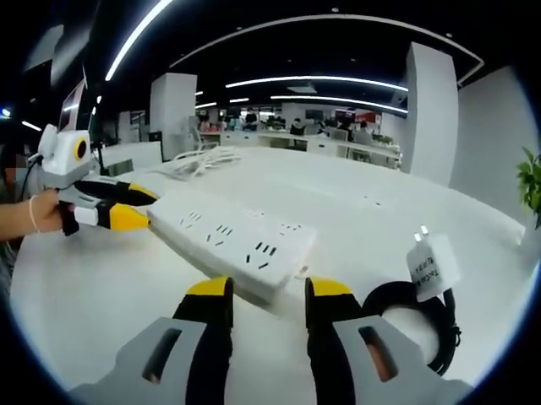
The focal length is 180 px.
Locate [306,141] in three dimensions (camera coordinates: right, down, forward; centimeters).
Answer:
(48.0, -77.9, 215.2)

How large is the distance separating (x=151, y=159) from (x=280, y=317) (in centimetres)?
220.0

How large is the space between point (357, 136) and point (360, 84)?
1.845m

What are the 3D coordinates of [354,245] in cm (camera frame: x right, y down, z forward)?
(10.2, 5.1, 19.2)

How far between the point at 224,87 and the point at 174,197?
18.017 feet

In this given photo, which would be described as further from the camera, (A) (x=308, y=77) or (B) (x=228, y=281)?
(A) (x=308, y=77)

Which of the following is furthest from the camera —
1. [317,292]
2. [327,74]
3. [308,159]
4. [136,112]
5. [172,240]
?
[136,112]

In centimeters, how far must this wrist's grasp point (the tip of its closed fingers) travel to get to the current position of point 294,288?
2.3

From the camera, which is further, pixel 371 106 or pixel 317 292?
pixel 371 106

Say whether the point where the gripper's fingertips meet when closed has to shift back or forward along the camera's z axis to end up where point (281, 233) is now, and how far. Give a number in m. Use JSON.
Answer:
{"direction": "forward", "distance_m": 0.030}

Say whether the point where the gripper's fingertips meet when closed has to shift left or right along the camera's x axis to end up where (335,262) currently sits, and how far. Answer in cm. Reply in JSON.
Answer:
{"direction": "right", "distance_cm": 5.7}

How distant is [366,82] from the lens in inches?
125.64

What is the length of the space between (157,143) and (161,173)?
5.604ft

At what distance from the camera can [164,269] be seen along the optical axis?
14.5 cm

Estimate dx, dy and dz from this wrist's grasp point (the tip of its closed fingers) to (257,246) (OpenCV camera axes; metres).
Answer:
(-0.020, -0.019, 0.016)

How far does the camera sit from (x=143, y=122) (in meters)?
3.931

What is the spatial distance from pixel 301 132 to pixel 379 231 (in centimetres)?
284.3

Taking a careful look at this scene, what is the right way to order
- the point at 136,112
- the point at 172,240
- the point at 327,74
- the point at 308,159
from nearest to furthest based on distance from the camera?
1. the point at 172,240
2. the point at 308,159
3. the point at 327,74
4. the point at 136,112

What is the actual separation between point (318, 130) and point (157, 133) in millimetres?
3800

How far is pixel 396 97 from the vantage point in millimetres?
3399

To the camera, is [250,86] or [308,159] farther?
[250,86]

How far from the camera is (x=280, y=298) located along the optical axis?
128 millimetres

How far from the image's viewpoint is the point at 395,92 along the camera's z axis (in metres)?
3.148

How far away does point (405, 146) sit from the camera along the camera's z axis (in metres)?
2.025

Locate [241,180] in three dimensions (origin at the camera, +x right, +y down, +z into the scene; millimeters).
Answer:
(-62, -51, 405)

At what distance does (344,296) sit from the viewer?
7.9 centimetres

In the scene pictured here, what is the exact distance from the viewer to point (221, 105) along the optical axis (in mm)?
4781
